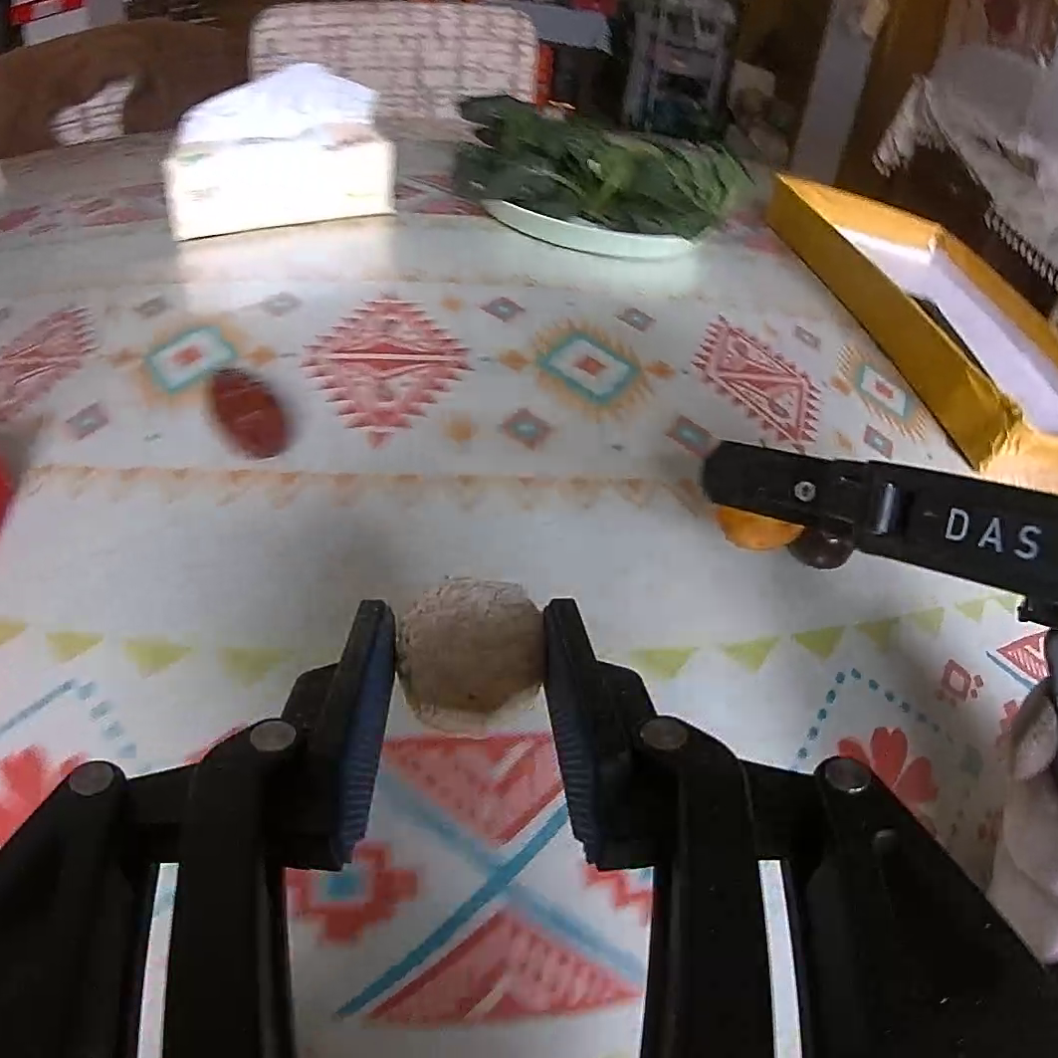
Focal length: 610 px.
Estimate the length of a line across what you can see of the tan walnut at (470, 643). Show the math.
Actual span ≈ 3.0 cm
Edge pixels: (470, 577), (470, 727)
Span in the image = 727 - 577 = 150 px
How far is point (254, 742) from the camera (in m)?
0.071
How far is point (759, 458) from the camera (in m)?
0.153
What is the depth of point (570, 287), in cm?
32.5
